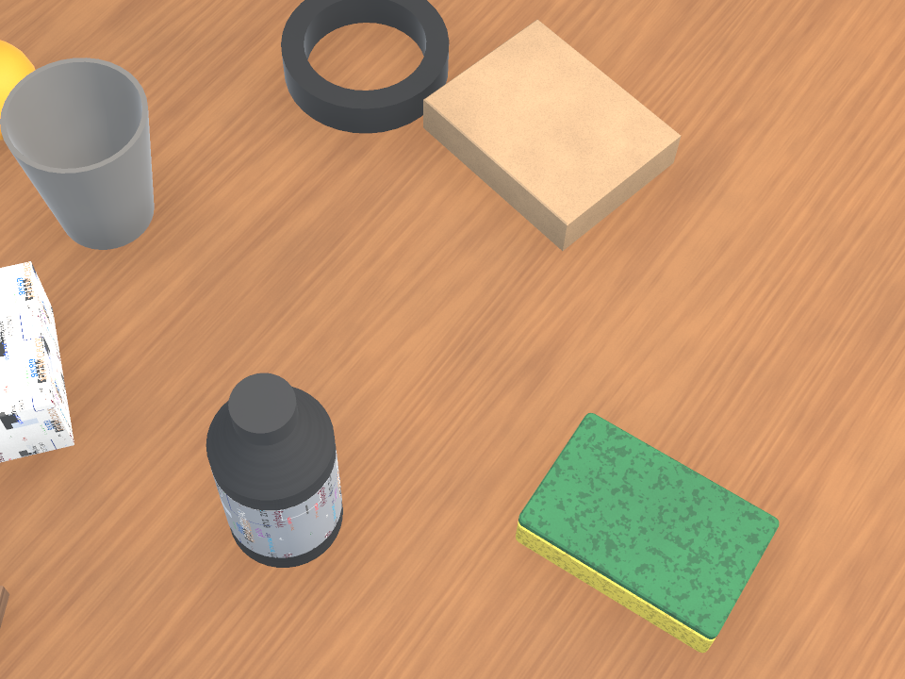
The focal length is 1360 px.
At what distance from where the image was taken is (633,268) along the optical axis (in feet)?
2.624

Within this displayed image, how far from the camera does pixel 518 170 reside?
31.37 inches

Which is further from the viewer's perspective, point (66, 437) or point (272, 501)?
point (66, 437)

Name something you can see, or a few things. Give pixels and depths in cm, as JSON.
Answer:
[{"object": "bottle", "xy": [276, 471], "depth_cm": 61.9}, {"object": "sponge", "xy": [646, 531], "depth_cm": 68.8}]

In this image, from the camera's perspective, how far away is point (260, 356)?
76.5 cm

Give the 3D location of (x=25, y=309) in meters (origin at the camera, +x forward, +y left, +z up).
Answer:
(0.717, 0.224, 0.016)

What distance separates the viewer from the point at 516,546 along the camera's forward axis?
0.714 metres

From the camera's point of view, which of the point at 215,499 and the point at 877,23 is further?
the point at 877,23

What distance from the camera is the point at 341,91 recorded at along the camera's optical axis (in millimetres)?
828

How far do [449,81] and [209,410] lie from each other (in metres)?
0.249

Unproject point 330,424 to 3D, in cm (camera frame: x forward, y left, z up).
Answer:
(64.3, 5.8, -4.0)

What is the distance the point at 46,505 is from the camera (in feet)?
2.357

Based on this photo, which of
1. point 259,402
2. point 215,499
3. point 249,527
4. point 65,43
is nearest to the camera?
point 259,402

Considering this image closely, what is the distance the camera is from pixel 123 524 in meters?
0.714

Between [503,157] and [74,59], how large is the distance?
248 mm

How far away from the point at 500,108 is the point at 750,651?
345 millimetres

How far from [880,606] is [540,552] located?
17.7 cm

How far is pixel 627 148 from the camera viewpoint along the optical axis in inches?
31.75
